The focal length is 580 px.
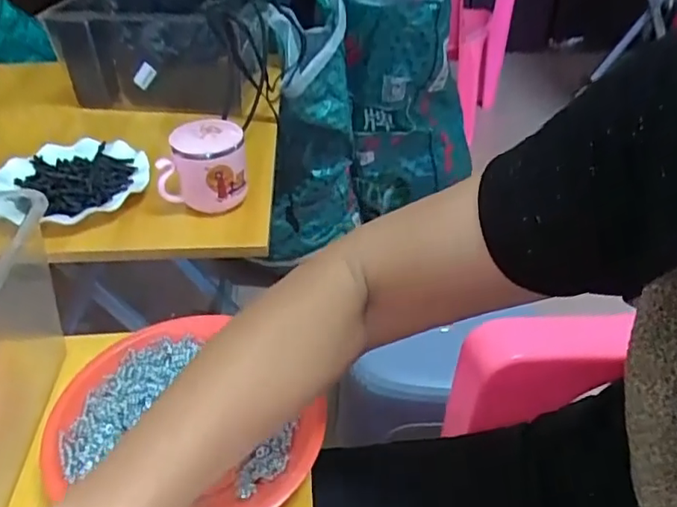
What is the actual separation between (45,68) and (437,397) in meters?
1.02

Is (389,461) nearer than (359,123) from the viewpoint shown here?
Yes

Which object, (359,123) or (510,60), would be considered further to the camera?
(510,60)

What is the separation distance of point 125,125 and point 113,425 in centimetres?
68.3

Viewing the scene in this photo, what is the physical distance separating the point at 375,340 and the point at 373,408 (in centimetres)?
41.6

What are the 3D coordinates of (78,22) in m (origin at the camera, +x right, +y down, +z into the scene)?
(-0.392, -0.348, 0.858)

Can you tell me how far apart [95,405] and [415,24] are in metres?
0.83

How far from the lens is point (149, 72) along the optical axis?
2.796 feet

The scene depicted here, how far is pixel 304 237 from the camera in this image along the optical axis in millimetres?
1234

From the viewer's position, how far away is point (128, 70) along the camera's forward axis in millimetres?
874

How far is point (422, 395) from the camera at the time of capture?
72.8 cm

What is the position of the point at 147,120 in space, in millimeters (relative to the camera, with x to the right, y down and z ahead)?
(-316, -220, 948)

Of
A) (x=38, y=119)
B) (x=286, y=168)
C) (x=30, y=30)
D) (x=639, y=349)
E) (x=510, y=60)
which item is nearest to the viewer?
(x=639, y=349)

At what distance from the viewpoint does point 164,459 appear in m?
0.27

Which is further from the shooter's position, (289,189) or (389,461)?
(289,189)

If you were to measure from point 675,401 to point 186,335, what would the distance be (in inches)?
13.82

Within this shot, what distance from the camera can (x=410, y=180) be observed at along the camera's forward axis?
1335 millimetres

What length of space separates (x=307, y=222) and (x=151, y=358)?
0.78 m

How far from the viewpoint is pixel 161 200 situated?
0.65m

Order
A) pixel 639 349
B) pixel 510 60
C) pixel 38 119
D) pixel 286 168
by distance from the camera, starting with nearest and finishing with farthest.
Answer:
pixel 639 349 < pixel 38 119 < pixel 286 168 < pixel 510 60

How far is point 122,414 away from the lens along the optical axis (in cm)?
41.7

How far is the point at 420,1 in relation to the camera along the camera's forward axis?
1.01 metres

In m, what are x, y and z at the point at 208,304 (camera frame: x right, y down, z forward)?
(-0.286, 0.112, 1.264)
